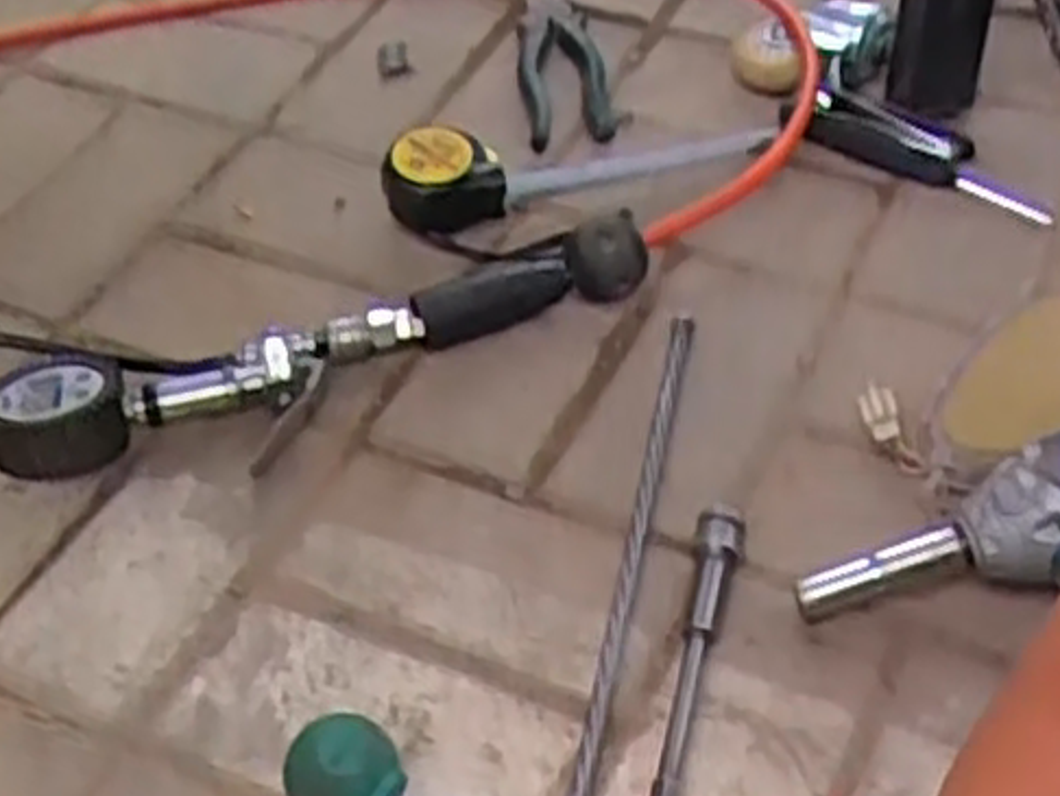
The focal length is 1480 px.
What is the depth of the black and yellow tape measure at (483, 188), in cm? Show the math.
Edges: (386, 149), (760, 149)
Physical size: about 21.9 cm
Size in pixels = 760 - 386 = 374 px
Distance = focal length * physical size / size in pixels = 1480 * 21.9 / 374 = 86.7 cm
